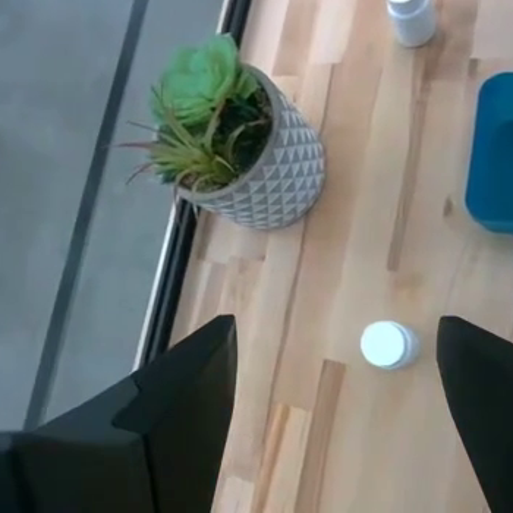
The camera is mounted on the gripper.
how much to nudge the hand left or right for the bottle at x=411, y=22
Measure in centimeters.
10.1 centimeters right or so.
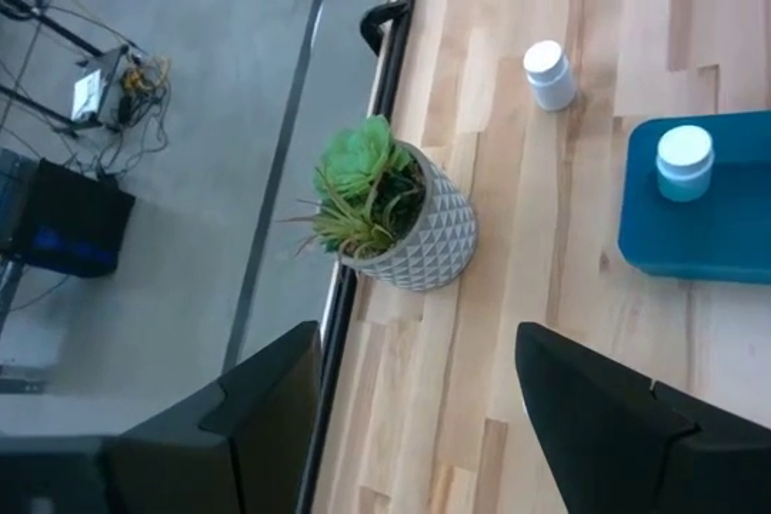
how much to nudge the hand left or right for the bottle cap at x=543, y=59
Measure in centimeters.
15.2 centimeters right or so.
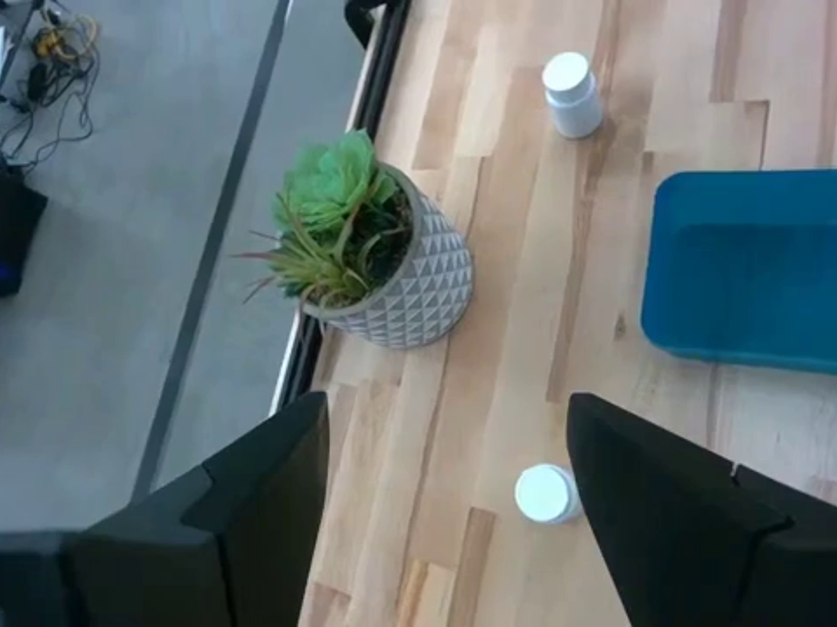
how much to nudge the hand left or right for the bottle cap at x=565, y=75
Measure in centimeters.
12.3 centimeters right or so.
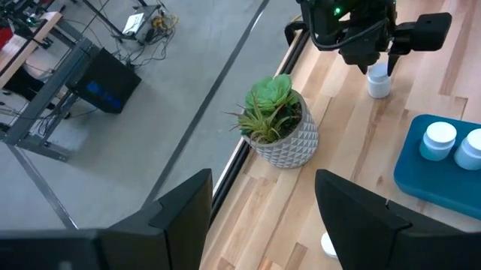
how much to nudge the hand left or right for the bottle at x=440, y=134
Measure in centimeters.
28.8 centimeters right or so.
